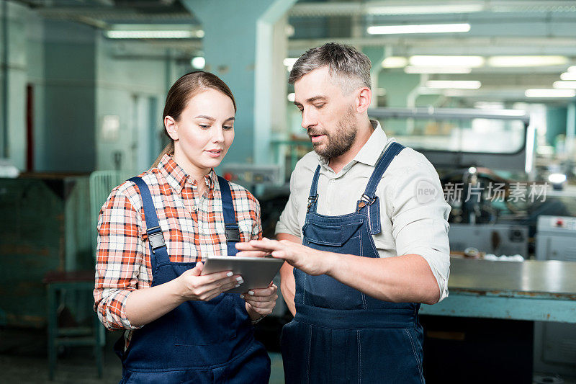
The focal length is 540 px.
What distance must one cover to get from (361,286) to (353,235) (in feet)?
0.88

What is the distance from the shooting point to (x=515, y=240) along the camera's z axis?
126 inches

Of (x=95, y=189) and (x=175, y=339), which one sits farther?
(x=95, y=189)

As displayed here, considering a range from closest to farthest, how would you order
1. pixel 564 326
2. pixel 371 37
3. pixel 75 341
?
pixel 564 326, pixel 75 341, pixel 371 37

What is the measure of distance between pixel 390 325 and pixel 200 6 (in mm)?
4356

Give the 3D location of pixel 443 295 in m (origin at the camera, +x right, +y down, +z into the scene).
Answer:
(0.36, 0.24, 1.24)

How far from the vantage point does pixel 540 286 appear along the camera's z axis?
6.84 ft

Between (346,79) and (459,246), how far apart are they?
215 cm

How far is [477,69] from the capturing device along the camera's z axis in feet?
40.8

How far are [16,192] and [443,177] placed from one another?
2895 mm

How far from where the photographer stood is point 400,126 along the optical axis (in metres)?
12.4

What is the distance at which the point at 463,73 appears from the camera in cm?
1323

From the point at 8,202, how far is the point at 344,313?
323cm

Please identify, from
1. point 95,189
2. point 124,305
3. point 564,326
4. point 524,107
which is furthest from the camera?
point 524,107

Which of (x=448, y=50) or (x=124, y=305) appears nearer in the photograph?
(x=124, y=305)

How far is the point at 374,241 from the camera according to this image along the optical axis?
1.37m

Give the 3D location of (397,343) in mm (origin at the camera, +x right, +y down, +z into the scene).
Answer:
(282, 389, 1393)

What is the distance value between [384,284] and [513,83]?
1527 cm

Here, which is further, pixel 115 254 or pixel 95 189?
pixel 95 189

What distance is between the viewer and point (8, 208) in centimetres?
384

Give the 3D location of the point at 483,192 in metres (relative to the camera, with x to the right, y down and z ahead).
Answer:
(1.20, 0.00, 3.33)

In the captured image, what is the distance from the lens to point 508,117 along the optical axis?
3.49m

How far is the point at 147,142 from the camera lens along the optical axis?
38.7 feet
